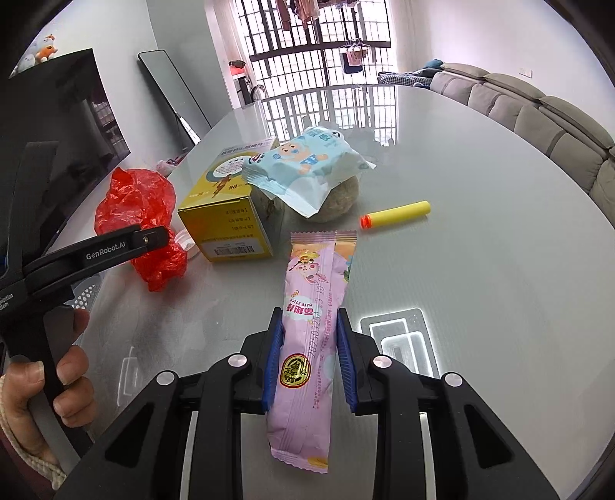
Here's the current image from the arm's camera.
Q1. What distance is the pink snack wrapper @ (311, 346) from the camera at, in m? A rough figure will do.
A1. 0.10

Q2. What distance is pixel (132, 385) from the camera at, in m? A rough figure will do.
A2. 0.14

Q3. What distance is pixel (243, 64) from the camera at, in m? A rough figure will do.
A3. 2.30

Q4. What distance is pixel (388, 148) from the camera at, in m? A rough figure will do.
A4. 0.32

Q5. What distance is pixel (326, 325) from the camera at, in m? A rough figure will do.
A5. 0.11

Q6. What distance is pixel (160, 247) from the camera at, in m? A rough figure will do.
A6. 0.16

